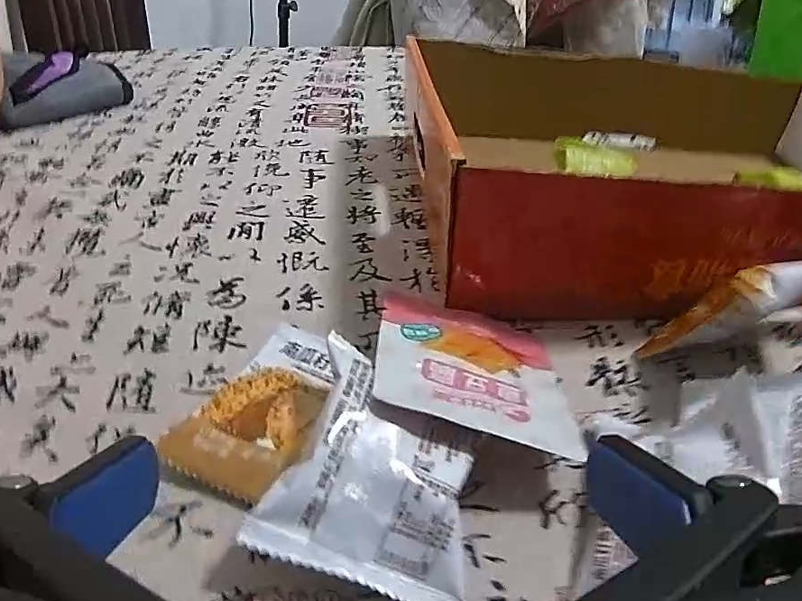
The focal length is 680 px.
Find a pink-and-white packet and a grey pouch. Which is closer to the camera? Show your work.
Pink-and-white packet: pixel (471, 388), depth ≈ 21.6 cm
Grey pouch: pixel (65, 90), depth ≈ 51.4 cm
Depths: 21.6 < 51.4
Closer to the camera: pink-and-white packet
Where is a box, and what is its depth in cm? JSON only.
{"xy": [651, 253], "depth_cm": 26.4}
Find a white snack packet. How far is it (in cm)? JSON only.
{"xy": [381, 523], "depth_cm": 17.4}
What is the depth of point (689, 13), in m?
3.299
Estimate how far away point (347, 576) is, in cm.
16.3
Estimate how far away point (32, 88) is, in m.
0.519
